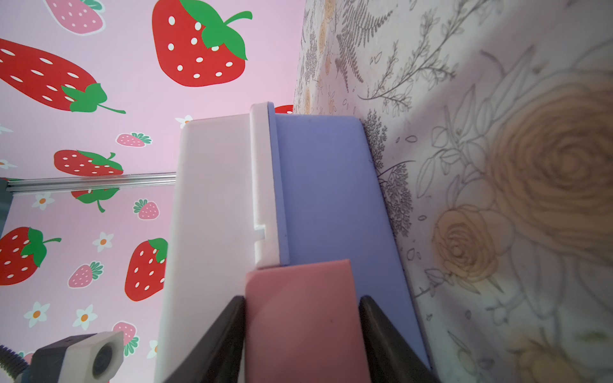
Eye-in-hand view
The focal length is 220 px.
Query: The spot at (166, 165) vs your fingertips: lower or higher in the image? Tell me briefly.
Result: The spot at (166, 165) is higher in the image.
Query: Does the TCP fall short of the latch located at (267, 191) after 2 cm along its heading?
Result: yes
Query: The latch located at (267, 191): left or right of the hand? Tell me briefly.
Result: To reach the latch located at (267, 191), the hand has to go left.
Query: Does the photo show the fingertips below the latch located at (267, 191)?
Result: Yes.
